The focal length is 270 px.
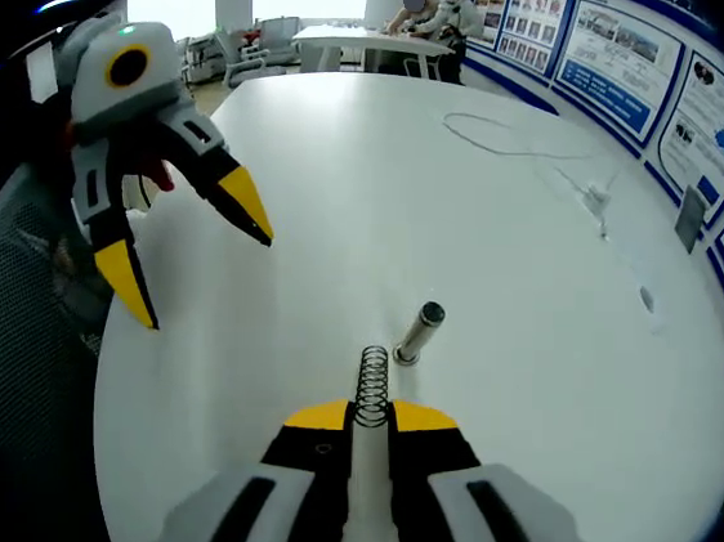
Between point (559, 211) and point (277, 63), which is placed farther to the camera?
point (277, 63)

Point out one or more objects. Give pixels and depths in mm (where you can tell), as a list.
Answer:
- pin (419, 331): 122 mm
- spring (370, 385)

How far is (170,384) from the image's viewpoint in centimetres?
13.4

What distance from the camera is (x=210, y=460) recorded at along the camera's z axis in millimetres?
111

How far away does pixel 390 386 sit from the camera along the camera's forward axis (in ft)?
0.493

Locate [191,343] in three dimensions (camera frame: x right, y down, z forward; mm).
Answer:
(-116, 48, 153)

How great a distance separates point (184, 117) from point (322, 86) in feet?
1.400

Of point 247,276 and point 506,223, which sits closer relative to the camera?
point 247,276

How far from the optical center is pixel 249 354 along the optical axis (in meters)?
0.154

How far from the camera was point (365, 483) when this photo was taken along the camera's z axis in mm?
115

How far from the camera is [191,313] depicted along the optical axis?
16.6cm

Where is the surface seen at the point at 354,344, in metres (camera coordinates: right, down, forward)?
(-0.005, 0.046, 0.165)

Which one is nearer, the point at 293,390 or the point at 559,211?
the point at 293,390

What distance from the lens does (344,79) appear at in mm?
502

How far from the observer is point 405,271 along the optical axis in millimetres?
201

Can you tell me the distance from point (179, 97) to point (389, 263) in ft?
0.663

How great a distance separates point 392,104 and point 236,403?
476 mm

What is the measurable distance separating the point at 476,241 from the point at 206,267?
0.228m
